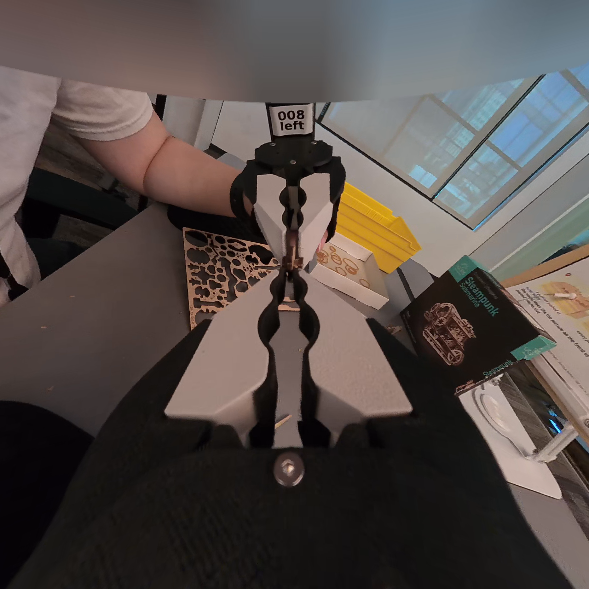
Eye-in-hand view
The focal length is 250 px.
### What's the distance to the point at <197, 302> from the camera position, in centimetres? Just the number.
30.5

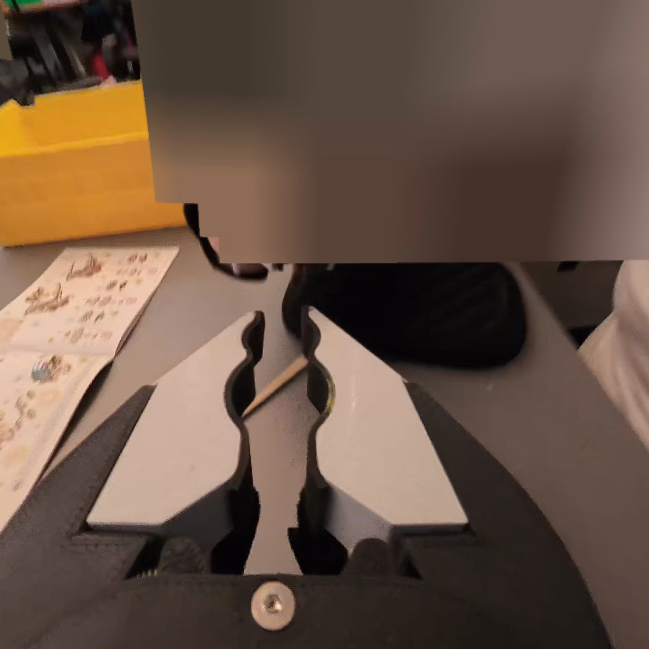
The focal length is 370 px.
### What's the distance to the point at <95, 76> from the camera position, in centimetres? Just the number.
352.7

